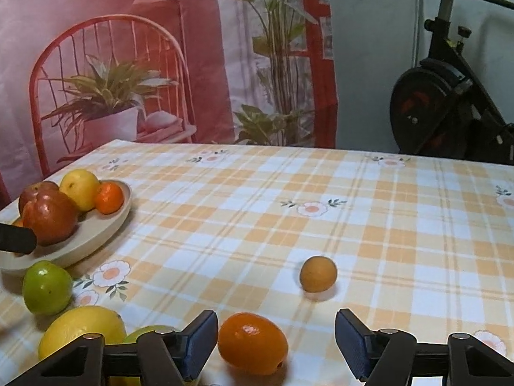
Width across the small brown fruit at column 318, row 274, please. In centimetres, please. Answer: 2.8 centimetres
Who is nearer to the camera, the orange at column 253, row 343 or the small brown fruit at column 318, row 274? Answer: the orange
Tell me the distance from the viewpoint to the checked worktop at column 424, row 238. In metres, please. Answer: 0.281 metres
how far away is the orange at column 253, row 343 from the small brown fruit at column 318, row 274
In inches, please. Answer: 3.3 inches
